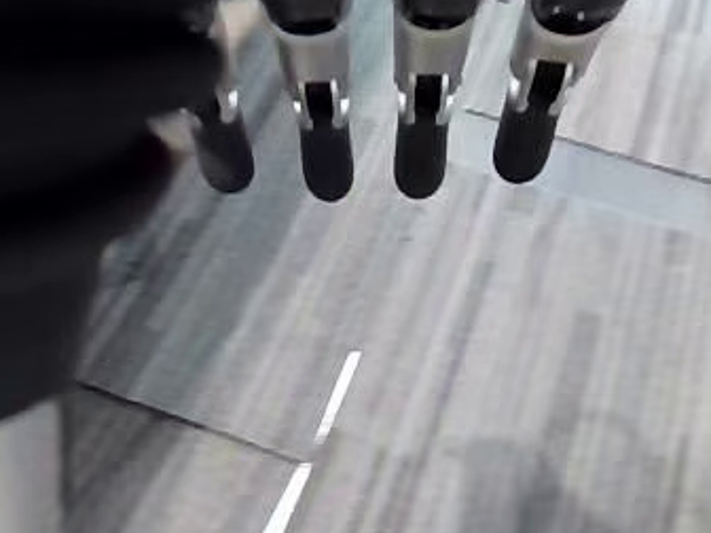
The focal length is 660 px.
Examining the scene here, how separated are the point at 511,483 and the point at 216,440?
27.9 cm

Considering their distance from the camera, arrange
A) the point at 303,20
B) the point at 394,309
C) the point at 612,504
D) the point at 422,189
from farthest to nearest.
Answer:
1. the point at 394,309
2. the point at 612,504
3. the point at 422,189
4. the point at 303,20

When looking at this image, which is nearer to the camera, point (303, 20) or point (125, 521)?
point (303, 20)

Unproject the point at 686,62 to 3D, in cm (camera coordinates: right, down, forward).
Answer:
(42.0, -25.8, 83.4)

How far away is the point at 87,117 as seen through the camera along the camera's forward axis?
65 millimetres

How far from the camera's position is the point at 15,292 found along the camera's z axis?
67mm

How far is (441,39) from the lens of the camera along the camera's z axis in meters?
0.140

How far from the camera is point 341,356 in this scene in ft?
2.173

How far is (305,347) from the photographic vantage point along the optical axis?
26.31 inches

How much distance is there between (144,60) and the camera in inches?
2.59

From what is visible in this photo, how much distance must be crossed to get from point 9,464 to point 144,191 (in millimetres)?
34

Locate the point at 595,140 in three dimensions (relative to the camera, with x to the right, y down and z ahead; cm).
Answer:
(28.6, -14.9, 78.3)

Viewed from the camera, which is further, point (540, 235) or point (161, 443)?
point (540, 235)

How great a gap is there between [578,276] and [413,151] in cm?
56.6

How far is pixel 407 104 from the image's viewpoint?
164 millimetres

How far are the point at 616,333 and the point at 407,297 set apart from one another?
22.0cm

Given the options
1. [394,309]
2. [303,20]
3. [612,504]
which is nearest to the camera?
[303,20]

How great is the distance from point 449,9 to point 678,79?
818 millimetres

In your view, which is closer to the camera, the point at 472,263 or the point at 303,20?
the point at 303,20

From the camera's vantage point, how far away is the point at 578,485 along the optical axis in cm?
58.4

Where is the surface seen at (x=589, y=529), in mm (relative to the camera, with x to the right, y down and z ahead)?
(211, 238, 563)

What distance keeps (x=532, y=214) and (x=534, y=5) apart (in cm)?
64.2

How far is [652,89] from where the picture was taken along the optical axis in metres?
0.816
